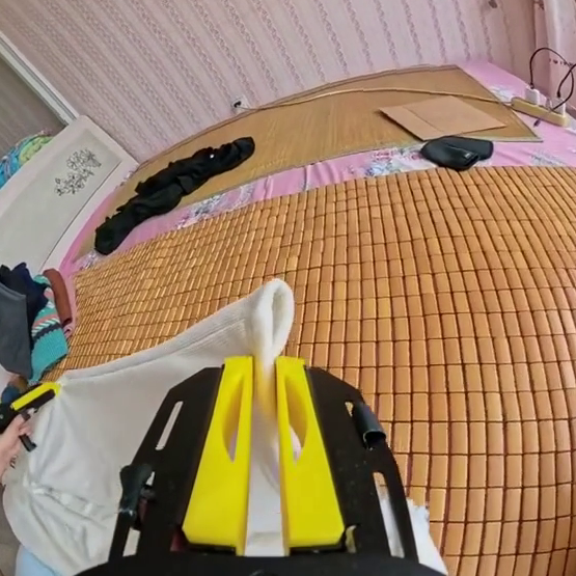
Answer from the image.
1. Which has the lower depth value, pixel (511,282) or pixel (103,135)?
pixel (511,282)
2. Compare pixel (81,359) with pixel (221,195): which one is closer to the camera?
pixel (81,359)
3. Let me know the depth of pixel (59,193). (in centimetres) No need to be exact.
117
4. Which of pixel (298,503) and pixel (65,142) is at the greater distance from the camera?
pixel (65,142)
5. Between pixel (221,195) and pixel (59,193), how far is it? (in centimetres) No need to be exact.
102
